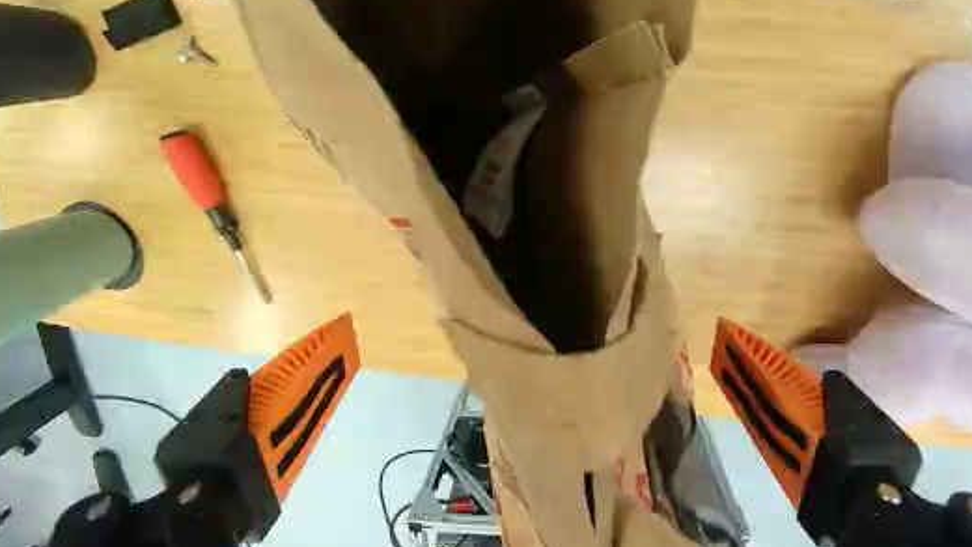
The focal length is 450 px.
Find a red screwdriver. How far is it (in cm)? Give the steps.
Pixel: (183, 148)
Edges: (174, 134), (270, 301)
Size in the image = √((270 - 174)² + (301 - 134)²) = 193 px
Real size ≈ 16.9 cm
Distance from the camera = focal length · real size / size in the image = 450 · 16.9 / 193 = 39.4 cm
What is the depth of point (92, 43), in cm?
36.6
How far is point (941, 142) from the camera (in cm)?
28.9
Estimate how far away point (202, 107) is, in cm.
37.7
